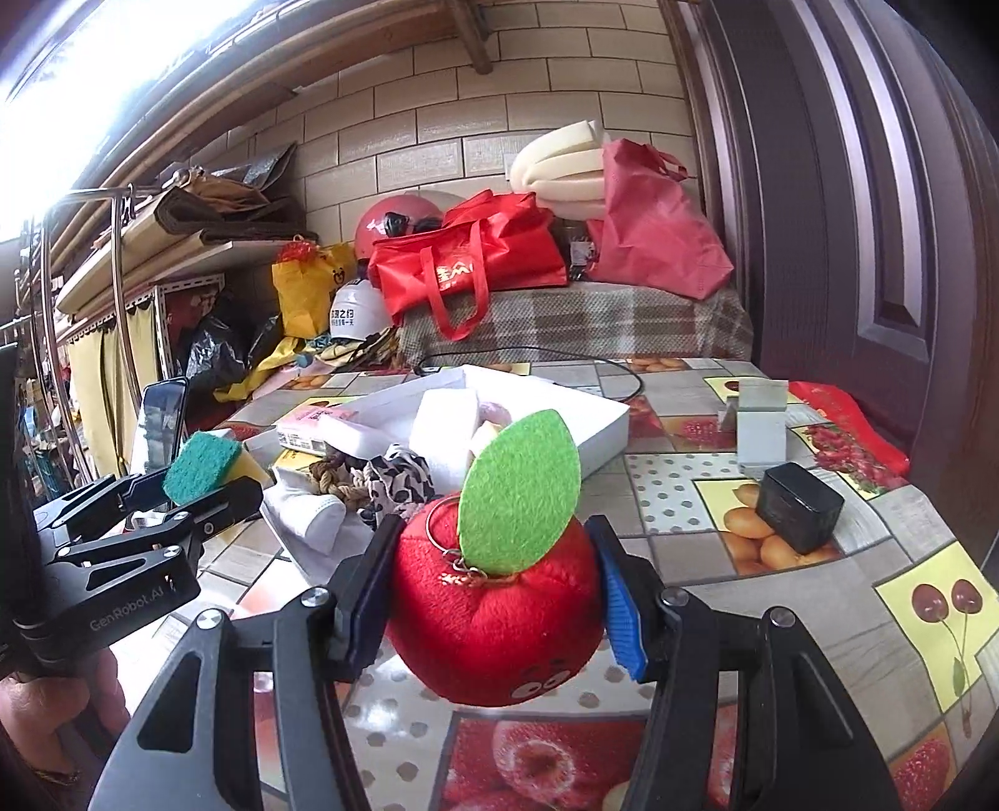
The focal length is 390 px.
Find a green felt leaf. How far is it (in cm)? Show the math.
Position in the image: (519, 493)
Endpoints: (476, 568), (563, 421)
Apparent size = sqrt((563 - 476)**2 + (568 - 421)**2) = 171 px
True size ~ 3.9 cm
Depth = focal length * true size / apparent size = 390 * 3.9 / 171 = 8.9 cm
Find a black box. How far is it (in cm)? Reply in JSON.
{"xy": [800, 509], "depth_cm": 19.3}
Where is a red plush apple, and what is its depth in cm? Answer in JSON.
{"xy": [494, 624], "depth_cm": 7.3}
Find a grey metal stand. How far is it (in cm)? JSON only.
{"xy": [759, 425], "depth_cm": 29.6}
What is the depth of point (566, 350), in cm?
73.7
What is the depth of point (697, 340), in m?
0.64
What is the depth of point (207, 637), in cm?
5.0
